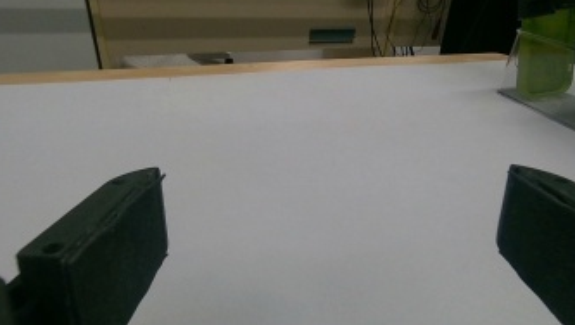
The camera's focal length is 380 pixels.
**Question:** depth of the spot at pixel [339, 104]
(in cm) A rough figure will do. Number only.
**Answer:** 38

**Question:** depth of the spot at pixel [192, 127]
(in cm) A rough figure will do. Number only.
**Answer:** 32

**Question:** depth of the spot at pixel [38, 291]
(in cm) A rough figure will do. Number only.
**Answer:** 6

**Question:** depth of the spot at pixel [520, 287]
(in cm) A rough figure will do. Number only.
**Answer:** 19

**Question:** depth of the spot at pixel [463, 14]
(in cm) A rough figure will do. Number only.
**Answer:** 141

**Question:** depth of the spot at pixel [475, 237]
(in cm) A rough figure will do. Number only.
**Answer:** 22

